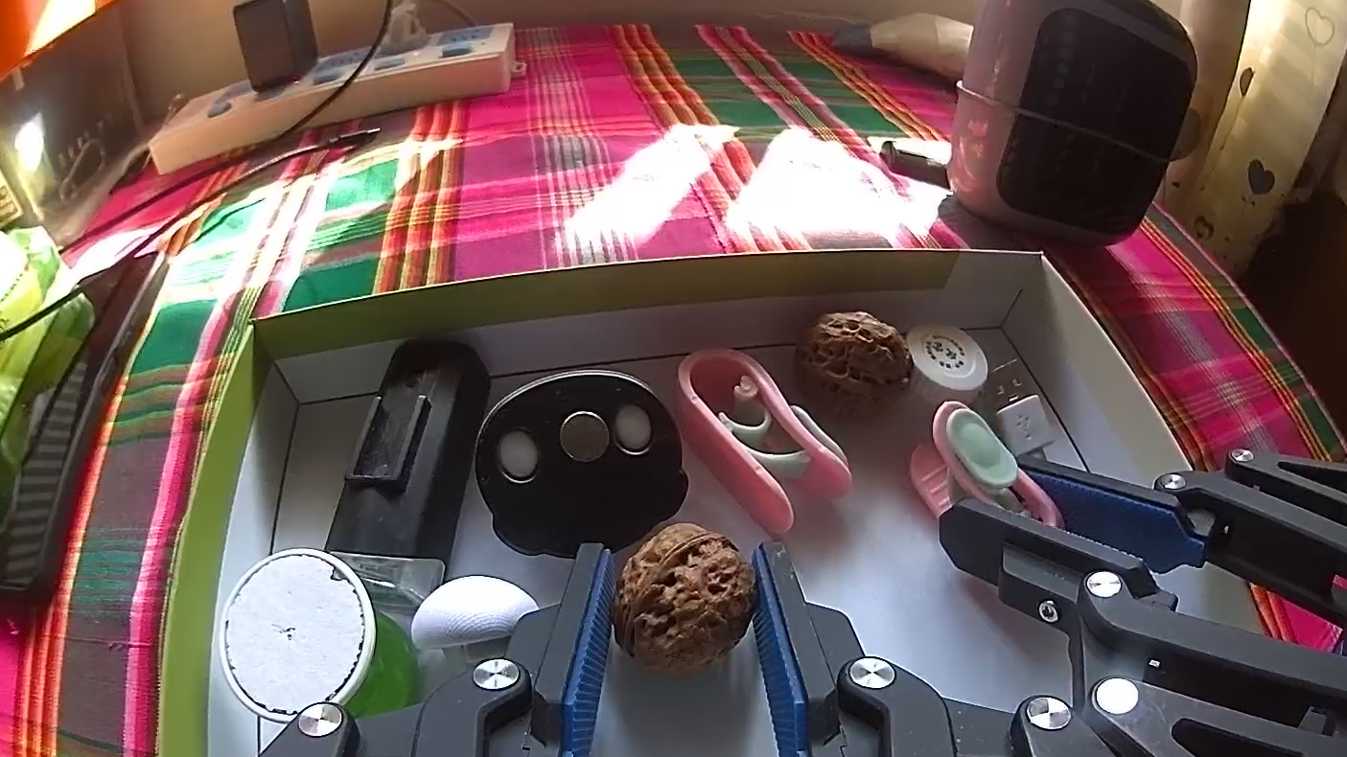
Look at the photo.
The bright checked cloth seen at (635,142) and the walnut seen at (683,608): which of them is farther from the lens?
The bright checked cloth, it's more distant.
